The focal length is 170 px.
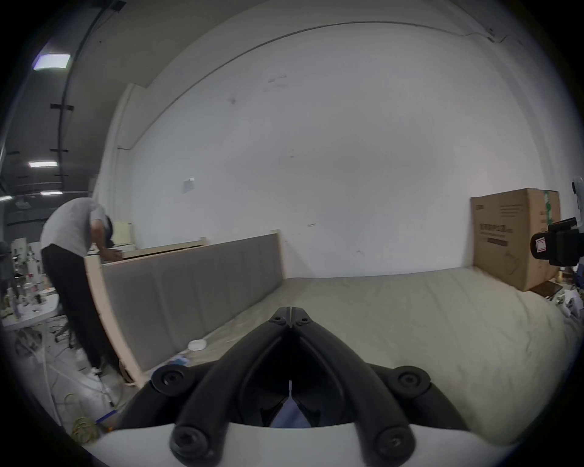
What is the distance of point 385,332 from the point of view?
1.574 ft

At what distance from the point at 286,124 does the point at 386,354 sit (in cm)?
157.7

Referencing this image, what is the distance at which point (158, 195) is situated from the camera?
202.3 centimetres

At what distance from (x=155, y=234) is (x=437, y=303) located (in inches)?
124.98

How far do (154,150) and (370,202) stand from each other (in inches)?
128.60

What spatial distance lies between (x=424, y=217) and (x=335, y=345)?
4.132 feet

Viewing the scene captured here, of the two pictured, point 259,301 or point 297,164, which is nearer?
point 259,301

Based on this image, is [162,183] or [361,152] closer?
[361,152]

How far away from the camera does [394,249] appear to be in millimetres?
1054

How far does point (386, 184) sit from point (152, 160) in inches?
130.04

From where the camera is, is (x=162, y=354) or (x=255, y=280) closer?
(x=162, y=354)

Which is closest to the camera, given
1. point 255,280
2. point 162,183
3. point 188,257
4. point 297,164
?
point 188,257

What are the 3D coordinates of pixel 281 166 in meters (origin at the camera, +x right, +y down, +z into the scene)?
(-0.084, -0.538, 1.308)

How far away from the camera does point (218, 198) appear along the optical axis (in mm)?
1561

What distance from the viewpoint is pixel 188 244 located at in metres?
1.432

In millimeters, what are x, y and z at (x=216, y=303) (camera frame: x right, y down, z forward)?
(-321, 293, 653)

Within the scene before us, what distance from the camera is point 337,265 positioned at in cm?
121.3

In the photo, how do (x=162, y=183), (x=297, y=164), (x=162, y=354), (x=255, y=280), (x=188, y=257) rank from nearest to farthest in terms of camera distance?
(x=162, y=354)
(x=188, y=257)
(x=255, y=280)
(x=297, y=164)
(x=162, y=183)

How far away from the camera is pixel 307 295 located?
37.10 inches

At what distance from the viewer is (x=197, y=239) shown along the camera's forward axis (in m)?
1.717

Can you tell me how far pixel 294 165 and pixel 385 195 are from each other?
0.706 meters

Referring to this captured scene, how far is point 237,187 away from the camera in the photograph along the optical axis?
147.1 cm

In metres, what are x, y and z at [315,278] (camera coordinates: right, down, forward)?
(0.170, 0.327, 1.234)
